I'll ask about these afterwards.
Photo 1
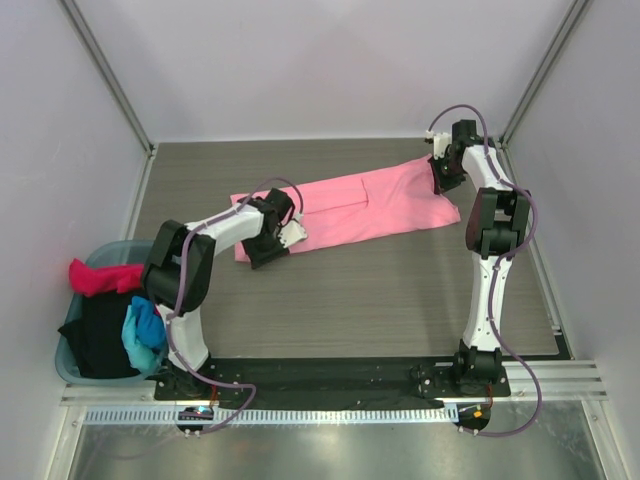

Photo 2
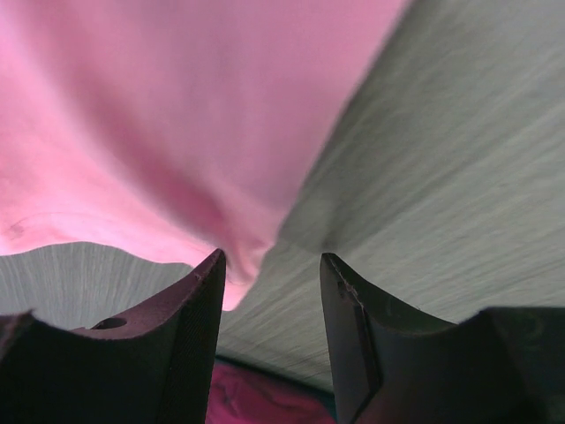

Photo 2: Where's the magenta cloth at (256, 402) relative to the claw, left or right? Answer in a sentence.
The answer is left.
